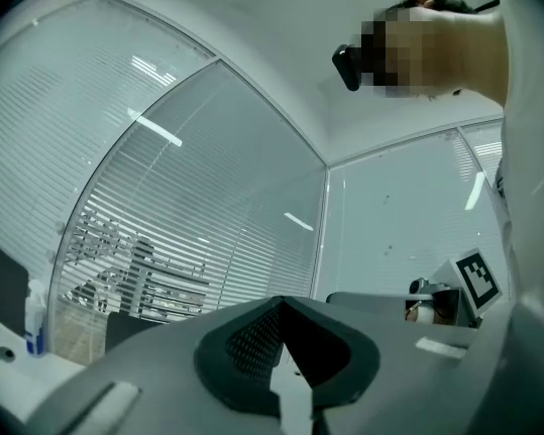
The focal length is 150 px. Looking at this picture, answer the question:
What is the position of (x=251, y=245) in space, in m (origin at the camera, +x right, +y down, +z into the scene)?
(-0.097, 0.134, 0.716)

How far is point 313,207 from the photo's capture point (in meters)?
1.112

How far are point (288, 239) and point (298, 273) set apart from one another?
0.228 m

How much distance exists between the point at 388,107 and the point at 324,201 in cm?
118.0

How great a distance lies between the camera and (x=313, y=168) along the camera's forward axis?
47.26 inches

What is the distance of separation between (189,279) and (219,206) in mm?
313

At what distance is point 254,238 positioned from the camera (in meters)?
0.734

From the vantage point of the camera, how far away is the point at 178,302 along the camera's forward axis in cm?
45.8

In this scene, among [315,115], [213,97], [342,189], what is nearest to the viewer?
[213,97]

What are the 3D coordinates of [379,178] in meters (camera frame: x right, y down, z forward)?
(0.776, -0.295, 0.937)

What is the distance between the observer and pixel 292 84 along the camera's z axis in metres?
1.176

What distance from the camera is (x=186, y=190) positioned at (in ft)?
1.803

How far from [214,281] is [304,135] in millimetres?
1182

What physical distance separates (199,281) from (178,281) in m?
0.080

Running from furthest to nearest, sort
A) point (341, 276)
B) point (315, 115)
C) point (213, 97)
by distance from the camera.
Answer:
point (315, 115) → point (341, 276) → point (213, 97)

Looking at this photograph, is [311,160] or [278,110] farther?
[311,160]

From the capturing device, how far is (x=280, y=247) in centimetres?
83.3

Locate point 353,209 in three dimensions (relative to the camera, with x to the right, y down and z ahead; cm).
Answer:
(58.6, -6.2, 100.6)

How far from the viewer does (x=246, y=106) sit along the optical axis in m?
0.803

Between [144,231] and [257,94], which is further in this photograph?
[257,94]

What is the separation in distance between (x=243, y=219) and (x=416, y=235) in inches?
36.63

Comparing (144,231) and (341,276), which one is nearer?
(144,231)

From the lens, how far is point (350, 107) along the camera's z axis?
1449mm
